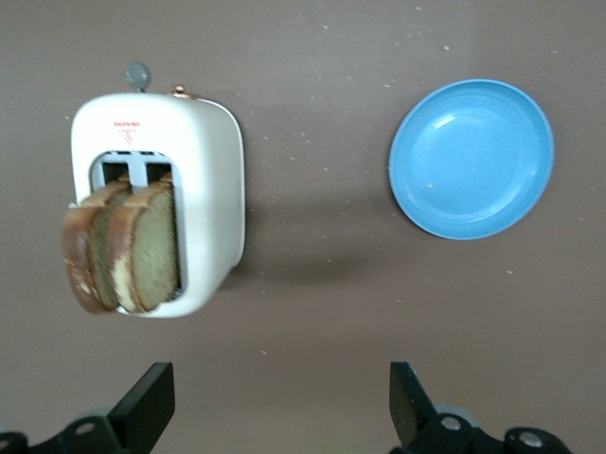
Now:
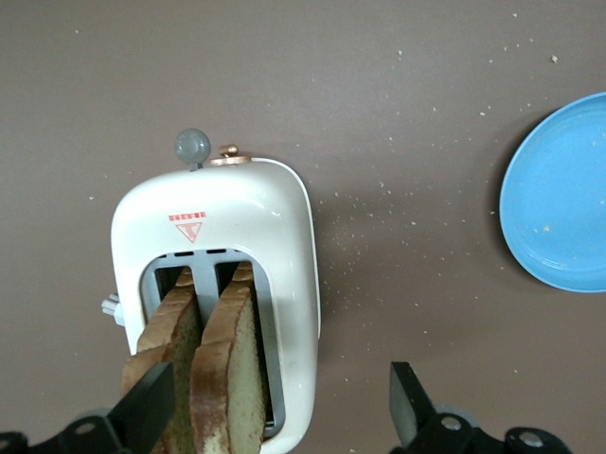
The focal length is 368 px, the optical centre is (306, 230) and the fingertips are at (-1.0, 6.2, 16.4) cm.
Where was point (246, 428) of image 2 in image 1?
[152, 275]
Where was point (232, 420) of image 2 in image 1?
[137, 258]
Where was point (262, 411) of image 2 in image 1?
[173, 279]
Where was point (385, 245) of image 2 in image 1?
[302, 185]
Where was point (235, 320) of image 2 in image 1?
[150, 196]
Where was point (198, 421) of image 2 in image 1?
[111, 248]
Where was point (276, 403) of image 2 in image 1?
[183, 273]
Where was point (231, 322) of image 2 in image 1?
[146, 196]
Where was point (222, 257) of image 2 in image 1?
[151, 159]
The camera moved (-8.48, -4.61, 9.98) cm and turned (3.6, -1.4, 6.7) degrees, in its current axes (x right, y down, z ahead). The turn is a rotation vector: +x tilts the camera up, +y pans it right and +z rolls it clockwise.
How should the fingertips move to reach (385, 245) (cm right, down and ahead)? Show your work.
In image 1: (302, 185)
Lens distortion: small
Corrected for the turn = (302, 185) rotated by (-3.6, 1.4, -6.7) degrees = (307, 209)
Disparity in x = 307 - 385 = -78 px
Pixels from centre = 307 - 306 = 1 px
Depth = (focal length * move right - pixels from centre * move ahead) / disparity = (368 * (-8.48) - 1 * 9.98) / (-78) = (-3120.64 - 9.98) / (-78) = -3130.62 / (-78) = 40.1 cm
Right of the camera = (x - centre x) * depth / focal length = (385 - 306) * 40.1 / 368 = 8.6 cm
Down from the camera = (y - centre y) * depth / focal length = (245 - 230) * 40.1 / 368 = 1.6 cm
From the fingertips = (right, down, depth) - fingertips = (8.6, 1.6, 40.1) - (-1.0, 6.2, 16.4) = (9.6, -4.6, 23.7) cm
Between the fingers? no
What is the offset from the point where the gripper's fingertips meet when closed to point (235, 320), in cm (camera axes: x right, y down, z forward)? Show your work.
In image 1: (150, 196)
Lens distortion: small
Corrected for the turn = (150, 196) rotated by (-3.6, 1.4, -6.7) degrees = (159, 237)
Disparity in y = 237 - 320 = -83 px
Pixels from centre = 237 - 230 = 7 px
Depth = (focal length * move down - pixels from centre * move ahead) / disparity = (368 * (-4.61) - 7 * 9.98) / (-83) = (-1696.48 - 69.86) / (-83) = -1766.34 / (-83) = 21.3 cm
Right of the camera = (x - centre x) * depth / focal length = (235 - 306) * 21.3 / 368 = -4.1 cm
Down from the camera = (y - centre y) * depth / focal length = (320 - 230) * 21.3 / 368 = 5.2 cm
From the fingertips = (right, down, depth) - fingertips = (-4.1, 5.2, 21.3) - (-1.0, 6.2, 16.4) = (-3.1, -1.0, 4.9) cm
Between the fingers? no
